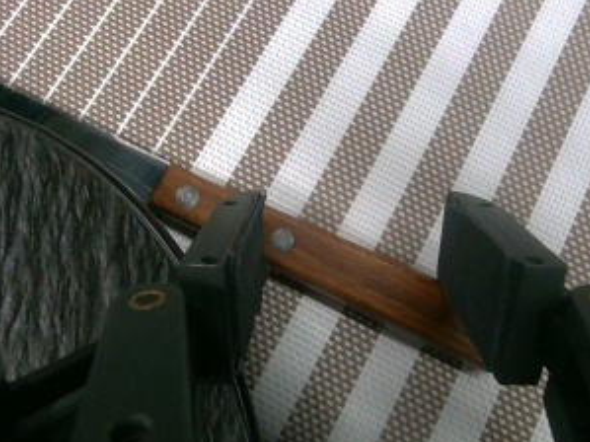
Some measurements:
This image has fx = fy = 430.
How much distance separates the camera from the spot at (210, 267)?
approximately 0.071 m

How much distance separates the camera from the spot at (24, 330)?
approximately 0.107 m

How much distance separates the camera from the spot at (30, 306)?
approximately 0.107 m

How much distance separates the camera from the wooden-handled knife at (336, 267)?
approximately 0.109 m

